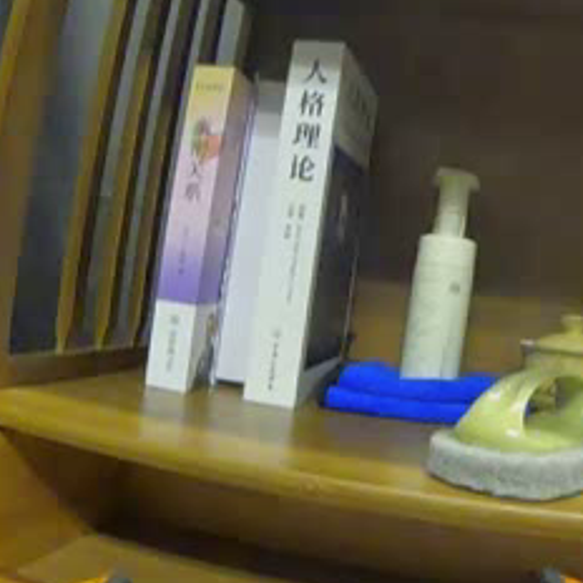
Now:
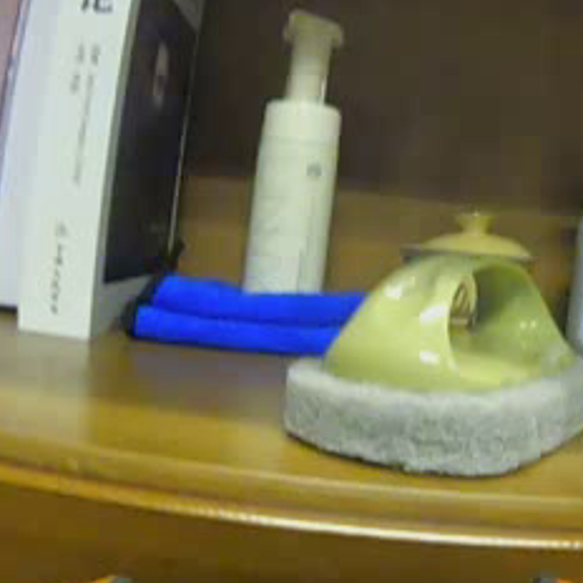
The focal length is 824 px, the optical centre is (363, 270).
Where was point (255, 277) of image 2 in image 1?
[409, 365]
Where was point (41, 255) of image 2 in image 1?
[262, 350]
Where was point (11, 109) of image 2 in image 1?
[236, 240]
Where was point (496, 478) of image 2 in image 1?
[543, 502]
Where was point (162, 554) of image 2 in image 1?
[352, 533]
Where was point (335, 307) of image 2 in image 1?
[466, 391]
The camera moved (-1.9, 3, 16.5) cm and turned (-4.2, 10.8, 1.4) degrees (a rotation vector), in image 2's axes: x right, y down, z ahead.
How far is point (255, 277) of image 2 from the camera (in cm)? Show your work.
Match in image 1: (409, 365)
Lens distortion: too large to triangulate
Depth ≈ 44.3 cm
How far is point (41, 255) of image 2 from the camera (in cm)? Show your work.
Match in image 1: (262, 350)
Lens distortion: too large to triangulate
Depth ≈ 35.1 cm
